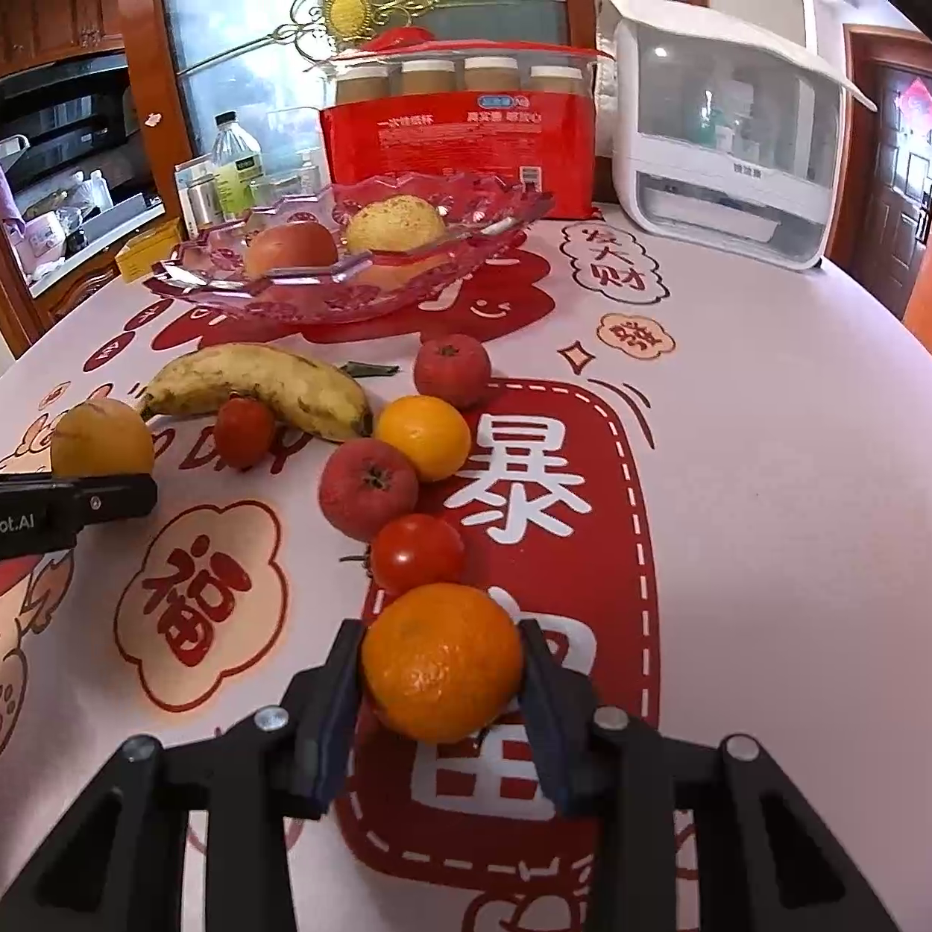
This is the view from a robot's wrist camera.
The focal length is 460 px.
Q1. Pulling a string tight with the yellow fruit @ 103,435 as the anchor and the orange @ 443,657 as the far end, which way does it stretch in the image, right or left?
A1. right

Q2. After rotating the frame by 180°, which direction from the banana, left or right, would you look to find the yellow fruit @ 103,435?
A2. right

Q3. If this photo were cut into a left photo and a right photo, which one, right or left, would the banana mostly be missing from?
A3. right

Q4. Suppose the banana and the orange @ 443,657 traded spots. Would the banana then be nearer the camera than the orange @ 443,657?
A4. yes

